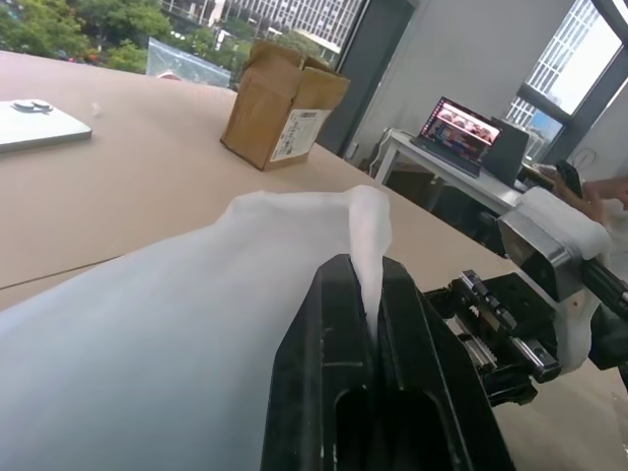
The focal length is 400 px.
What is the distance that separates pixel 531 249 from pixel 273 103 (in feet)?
1.203

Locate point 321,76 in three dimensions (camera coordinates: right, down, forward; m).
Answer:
(0.008, -0.189, 0.478)

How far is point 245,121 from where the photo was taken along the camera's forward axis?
489 millimetres

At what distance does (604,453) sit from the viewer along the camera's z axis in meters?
0.293

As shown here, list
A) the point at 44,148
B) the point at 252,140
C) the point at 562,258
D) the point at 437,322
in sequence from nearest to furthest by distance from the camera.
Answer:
the point at 437,322, the point at 562,258, the point at 44,148, the point at 252,140

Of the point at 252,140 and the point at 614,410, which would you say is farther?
the point at 252,140

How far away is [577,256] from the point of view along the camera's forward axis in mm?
157

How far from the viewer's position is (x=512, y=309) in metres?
0.181

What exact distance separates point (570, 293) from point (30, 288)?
251 mm

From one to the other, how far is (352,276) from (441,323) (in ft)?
0.061

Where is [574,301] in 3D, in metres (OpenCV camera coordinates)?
(0.113, 0.029, 0.171)

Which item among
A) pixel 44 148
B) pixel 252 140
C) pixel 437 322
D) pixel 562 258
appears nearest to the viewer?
pixel 437 322

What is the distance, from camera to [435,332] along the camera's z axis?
0.065m

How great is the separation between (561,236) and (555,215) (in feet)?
0.037

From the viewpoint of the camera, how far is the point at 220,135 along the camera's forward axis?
1.785 ft

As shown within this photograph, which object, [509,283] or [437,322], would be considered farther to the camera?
[509,283]

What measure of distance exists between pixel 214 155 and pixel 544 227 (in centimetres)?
38.8

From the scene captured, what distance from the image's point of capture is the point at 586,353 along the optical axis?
0.179 metres

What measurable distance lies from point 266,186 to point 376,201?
1.218 feet

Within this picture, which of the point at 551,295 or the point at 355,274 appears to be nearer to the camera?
the point at 355,274

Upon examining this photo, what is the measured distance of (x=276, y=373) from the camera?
62 millimetres

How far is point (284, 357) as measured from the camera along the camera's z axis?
6.4cm

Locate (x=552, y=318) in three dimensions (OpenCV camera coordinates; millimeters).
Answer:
(104, 36, 173)
